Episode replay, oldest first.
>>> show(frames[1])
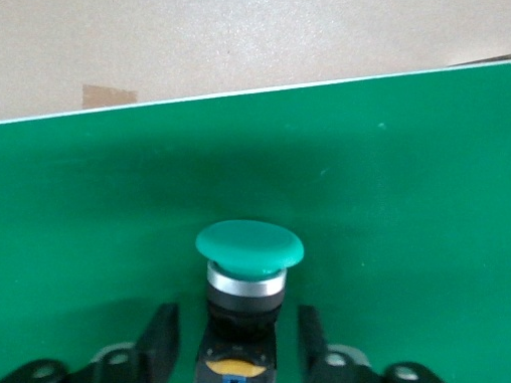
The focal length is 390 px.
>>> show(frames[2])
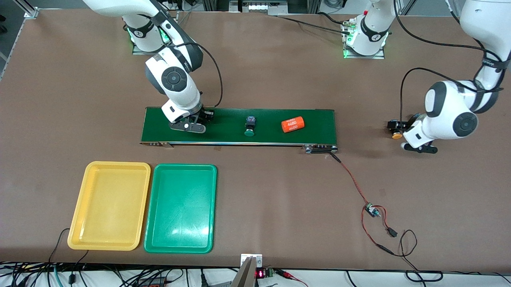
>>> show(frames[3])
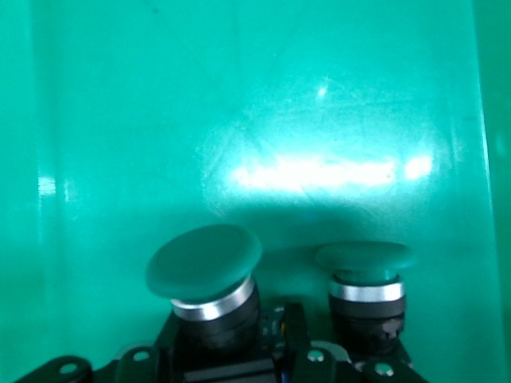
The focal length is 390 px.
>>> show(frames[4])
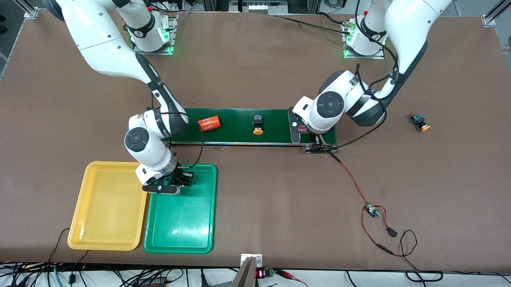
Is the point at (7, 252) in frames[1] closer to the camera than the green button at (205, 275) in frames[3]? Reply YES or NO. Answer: NO
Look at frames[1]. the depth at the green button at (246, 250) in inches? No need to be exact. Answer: 5 in
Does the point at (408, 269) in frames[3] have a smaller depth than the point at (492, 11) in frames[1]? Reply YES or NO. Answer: YES
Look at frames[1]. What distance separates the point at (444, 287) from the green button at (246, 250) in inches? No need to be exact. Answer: 4 in
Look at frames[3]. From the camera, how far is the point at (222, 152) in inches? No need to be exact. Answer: 7 in
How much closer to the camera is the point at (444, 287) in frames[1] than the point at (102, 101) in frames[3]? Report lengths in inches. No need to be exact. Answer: 1 in
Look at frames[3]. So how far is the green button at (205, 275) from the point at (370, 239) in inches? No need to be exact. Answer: 3 in
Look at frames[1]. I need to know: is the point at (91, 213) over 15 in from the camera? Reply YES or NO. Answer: NO
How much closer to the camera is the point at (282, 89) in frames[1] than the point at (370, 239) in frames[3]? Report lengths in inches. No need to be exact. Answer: 1 in
